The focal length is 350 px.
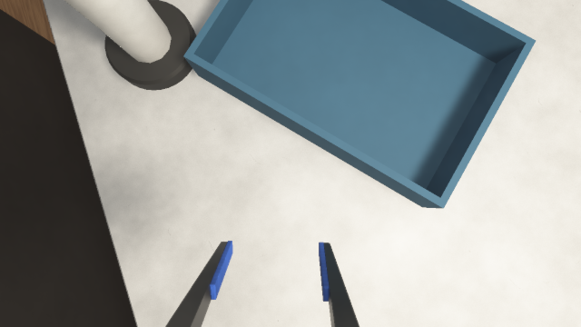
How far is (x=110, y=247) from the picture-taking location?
762 millimetres

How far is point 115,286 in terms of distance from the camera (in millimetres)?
732

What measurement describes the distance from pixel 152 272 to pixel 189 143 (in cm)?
13.3

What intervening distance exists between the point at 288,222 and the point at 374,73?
0.18m

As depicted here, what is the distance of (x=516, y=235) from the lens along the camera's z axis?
347 millimetres

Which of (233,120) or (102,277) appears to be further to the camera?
(102,277)

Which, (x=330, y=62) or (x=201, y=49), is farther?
(x=330, y=62)

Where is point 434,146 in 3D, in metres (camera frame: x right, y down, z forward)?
(0.145, -0.017, 0.354)

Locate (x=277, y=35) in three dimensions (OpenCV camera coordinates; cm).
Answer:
(-1.4, -13.4, 36.8)

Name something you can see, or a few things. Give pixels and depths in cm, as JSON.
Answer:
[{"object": "bin", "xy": [369, 80], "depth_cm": 36.2}]

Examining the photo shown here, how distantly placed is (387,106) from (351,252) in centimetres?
15.2

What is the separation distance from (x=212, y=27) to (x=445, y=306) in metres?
0.34

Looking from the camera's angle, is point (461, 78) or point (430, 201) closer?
point (430, 201)

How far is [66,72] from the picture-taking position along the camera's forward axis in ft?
1.21

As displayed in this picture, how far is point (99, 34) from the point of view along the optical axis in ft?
1.23

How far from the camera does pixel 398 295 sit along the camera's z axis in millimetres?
342

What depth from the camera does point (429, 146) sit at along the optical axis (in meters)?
0.35

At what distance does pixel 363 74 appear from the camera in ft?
1.19
